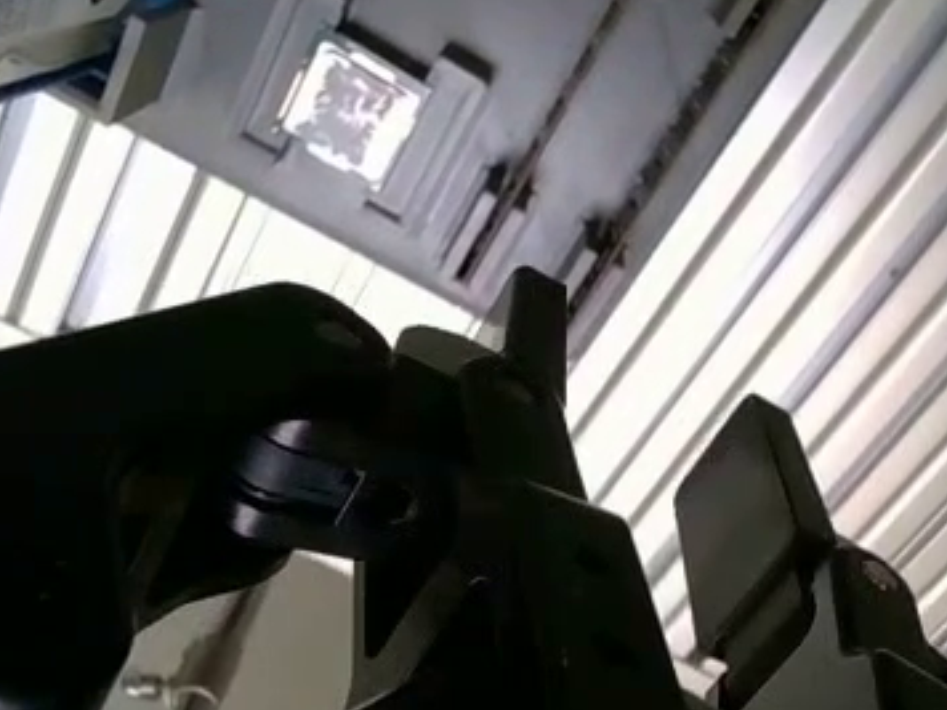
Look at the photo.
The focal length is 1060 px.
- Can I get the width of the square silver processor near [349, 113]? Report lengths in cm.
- ~3.7 centimetres.
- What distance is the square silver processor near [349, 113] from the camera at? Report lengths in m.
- ~0.319 metres.
